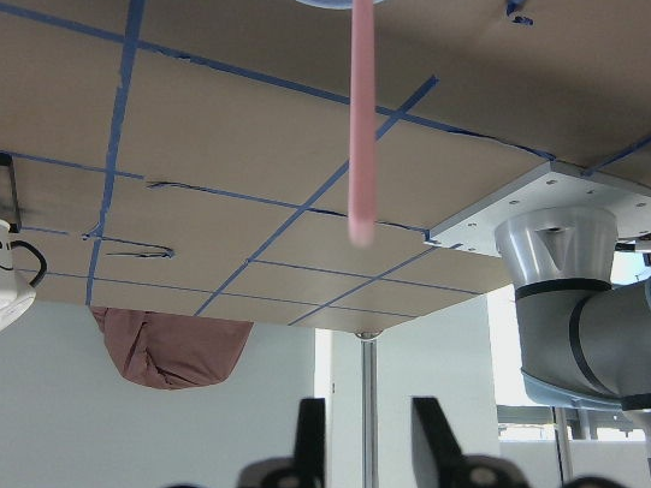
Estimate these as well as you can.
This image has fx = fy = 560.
Question: Pick the nearer of point (496, 70) and point (274, 4).
Answer: point (274, 4)

Question: Pick the nearer of point (185, 302) and point (258, 244).
Answer: point (258, 244)

Question: Pick the nearer of point (420, 218) and point (71, 343).
Answer: point (420, 218)

Question: From where this photo was taken, how far away is point (279, 196)?
Answer: about 27 inches

Question: Distance, point (279, 196) to point (420, 218)?
Answer: about 8 inches

Question: Give the 3D distance separating point (274, 4) and point (71, 343).
Answer: about 81 inches

